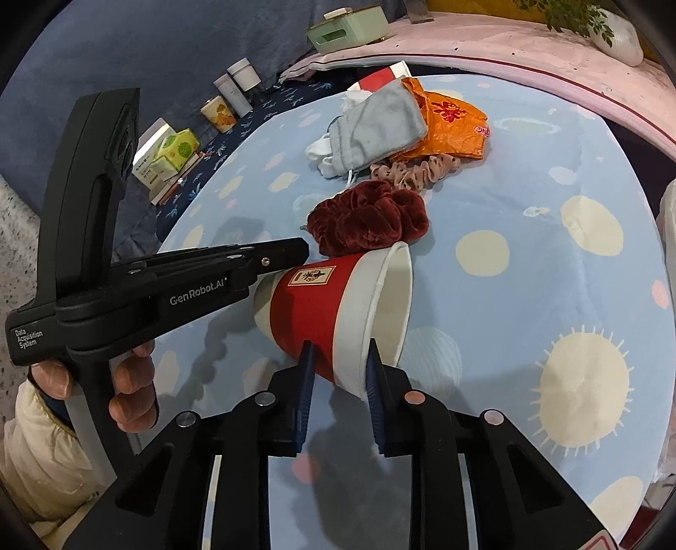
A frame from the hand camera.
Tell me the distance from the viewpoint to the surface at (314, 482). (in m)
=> around 0.118 m
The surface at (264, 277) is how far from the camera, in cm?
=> around 17.0 cm
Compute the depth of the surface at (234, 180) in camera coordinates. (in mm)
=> around 382 mm
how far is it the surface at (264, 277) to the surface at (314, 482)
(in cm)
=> around 13.3 cm
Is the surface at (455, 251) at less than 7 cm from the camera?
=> no
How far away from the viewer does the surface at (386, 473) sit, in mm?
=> around 107 mm
